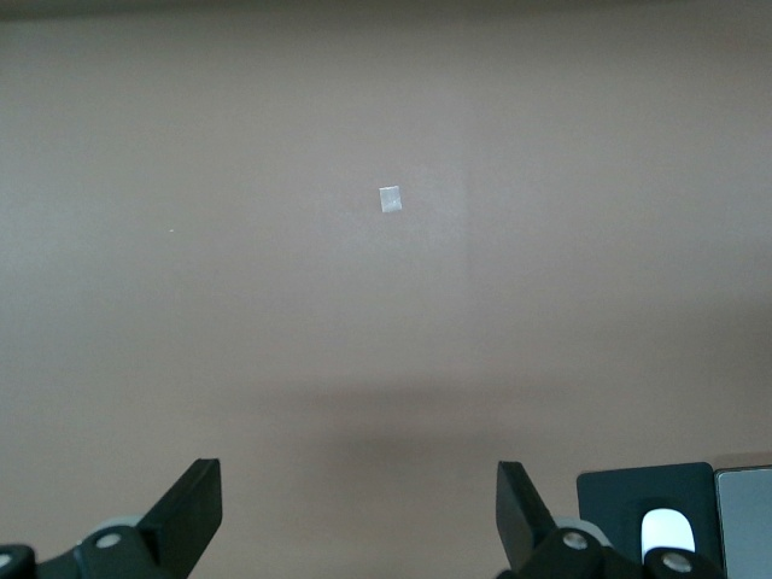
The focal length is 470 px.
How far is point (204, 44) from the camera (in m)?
0.579
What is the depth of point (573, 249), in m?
0.562
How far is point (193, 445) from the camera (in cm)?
59.5
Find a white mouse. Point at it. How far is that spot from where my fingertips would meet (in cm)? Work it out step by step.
Where the fingertips would meet: pixel (360, 471), depth ≈ 16.4 cm
White mouse: pixel (666, 527), depth ≈ 55.2 cm
Forward = object depth − fingertip depth = 55.2 − 16.4 = 38.8 cm
Right of the fingertips ≈ 34.0 cm
Down from the fingertips ≈ 21.5 cm
Distance = √(forward² + right² + down²) = √(38.8² + 34.0² + 21.5²) = 55.9 cm
